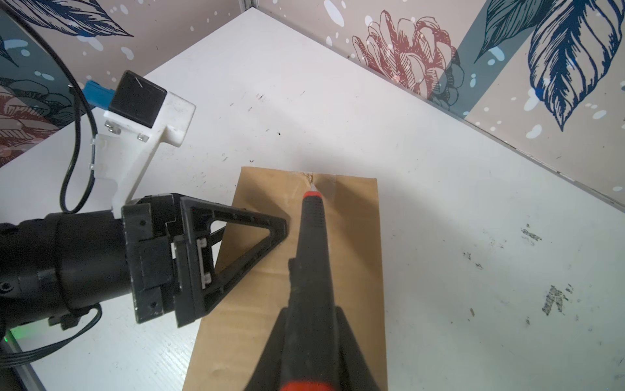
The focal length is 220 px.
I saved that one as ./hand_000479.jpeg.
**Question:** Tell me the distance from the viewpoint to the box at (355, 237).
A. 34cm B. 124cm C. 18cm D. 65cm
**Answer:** C.

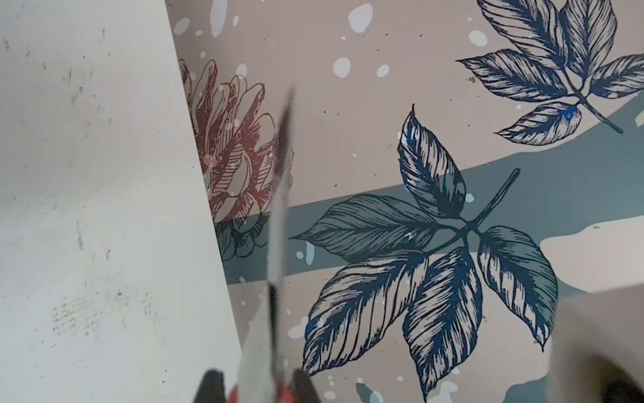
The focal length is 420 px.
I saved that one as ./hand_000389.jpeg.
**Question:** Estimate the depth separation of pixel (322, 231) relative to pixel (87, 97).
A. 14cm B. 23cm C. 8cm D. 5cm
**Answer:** B.

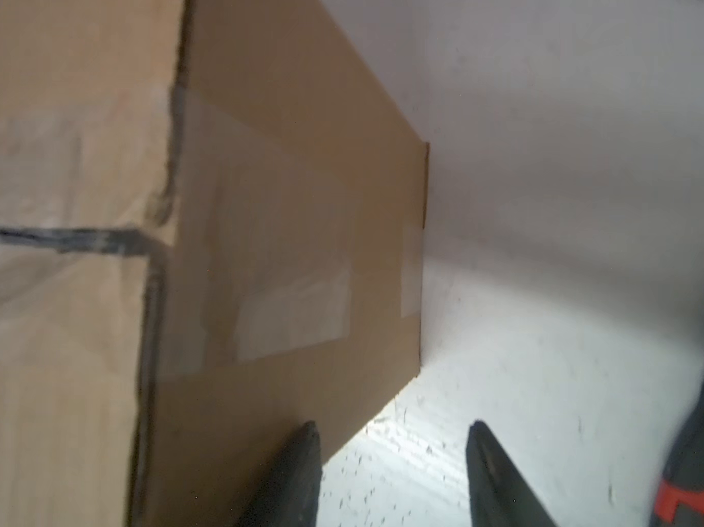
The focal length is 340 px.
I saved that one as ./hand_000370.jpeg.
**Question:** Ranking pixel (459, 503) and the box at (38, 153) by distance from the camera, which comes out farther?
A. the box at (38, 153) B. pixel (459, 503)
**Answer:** B.

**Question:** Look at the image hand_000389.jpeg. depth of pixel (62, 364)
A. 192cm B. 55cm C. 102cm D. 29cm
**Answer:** D.

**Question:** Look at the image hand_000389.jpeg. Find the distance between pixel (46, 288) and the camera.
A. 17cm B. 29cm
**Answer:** B.

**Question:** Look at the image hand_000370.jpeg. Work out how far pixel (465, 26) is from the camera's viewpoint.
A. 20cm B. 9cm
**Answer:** A.

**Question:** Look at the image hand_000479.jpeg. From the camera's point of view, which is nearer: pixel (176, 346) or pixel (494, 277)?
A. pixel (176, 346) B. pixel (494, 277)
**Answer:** A.

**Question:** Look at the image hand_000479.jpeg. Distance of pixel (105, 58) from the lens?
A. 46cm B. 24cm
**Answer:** A.

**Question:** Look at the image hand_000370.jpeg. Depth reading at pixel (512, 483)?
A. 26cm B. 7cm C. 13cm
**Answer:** B.

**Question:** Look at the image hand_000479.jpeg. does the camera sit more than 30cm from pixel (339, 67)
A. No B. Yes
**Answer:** B.

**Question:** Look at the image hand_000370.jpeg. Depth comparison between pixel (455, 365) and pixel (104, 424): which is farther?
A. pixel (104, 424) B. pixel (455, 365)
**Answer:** B.

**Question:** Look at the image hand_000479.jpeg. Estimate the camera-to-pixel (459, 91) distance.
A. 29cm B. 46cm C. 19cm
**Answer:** B.

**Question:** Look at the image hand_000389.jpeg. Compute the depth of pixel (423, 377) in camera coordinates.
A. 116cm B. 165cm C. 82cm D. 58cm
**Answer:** D.

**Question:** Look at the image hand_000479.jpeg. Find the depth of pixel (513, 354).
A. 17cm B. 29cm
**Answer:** B.

